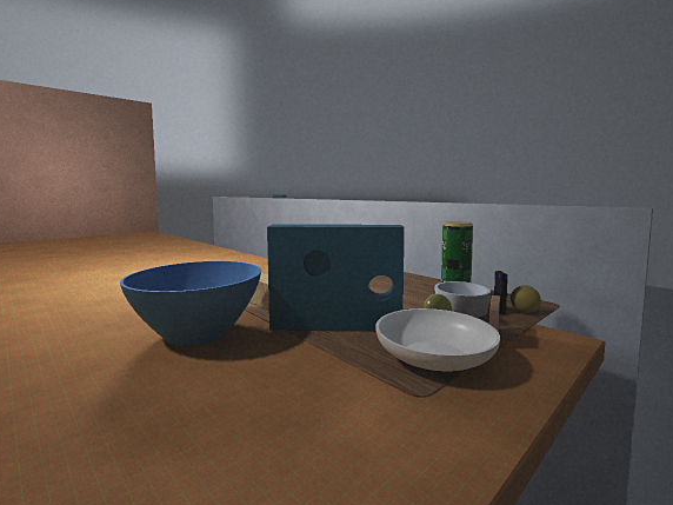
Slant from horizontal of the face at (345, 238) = 90 deg
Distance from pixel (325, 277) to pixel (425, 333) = 5.9 in
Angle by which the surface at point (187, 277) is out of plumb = 23 deg
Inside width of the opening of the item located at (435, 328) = 5.1 in
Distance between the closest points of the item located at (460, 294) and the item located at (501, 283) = 0.4 in
